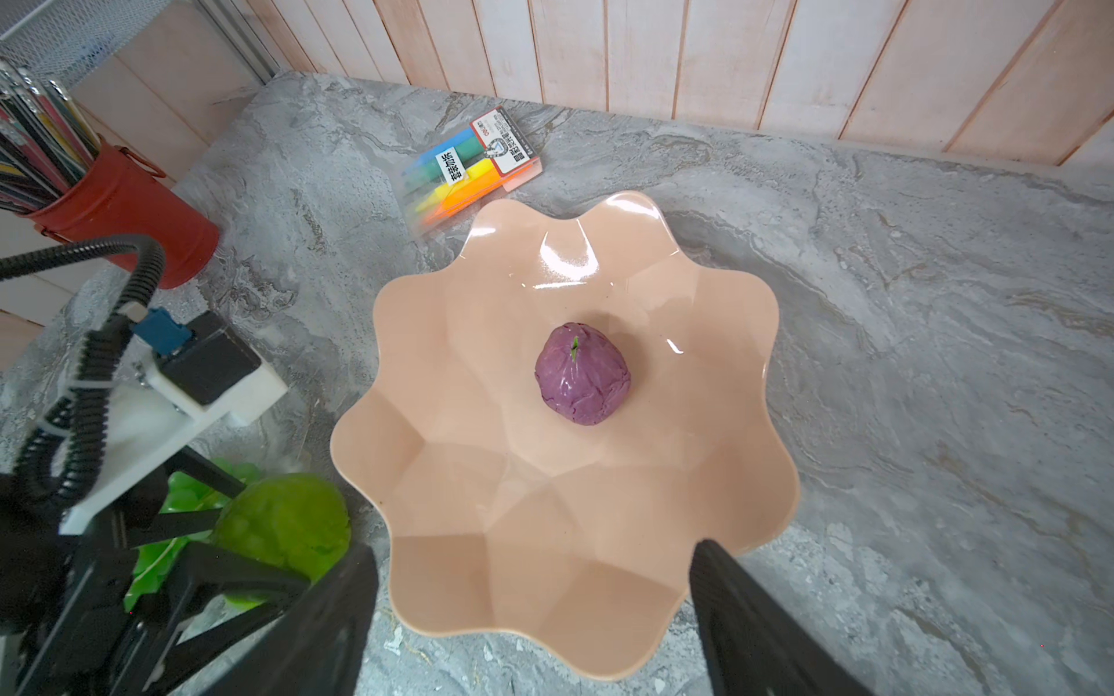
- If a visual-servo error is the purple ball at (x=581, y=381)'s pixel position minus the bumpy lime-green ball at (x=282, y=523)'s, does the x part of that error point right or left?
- right
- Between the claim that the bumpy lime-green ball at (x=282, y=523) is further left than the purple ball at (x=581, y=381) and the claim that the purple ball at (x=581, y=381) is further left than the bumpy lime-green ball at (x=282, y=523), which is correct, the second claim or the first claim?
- the first claim
